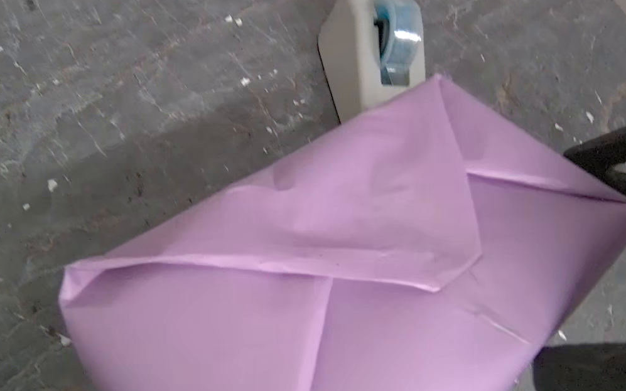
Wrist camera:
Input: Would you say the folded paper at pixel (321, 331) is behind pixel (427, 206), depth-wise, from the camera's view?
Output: no
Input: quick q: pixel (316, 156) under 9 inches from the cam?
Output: yes
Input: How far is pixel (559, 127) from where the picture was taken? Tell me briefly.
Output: Roughly 15 inches from the viewpoint.
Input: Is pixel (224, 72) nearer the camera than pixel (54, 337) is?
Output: no
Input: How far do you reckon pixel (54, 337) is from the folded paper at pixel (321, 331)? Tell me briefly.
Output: Approximately 6 inches.
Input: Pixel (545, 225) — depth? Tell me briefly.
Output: Around 5 inches.
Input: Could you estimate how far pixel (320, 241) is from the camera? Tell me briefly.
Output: Roughly 4 inches.
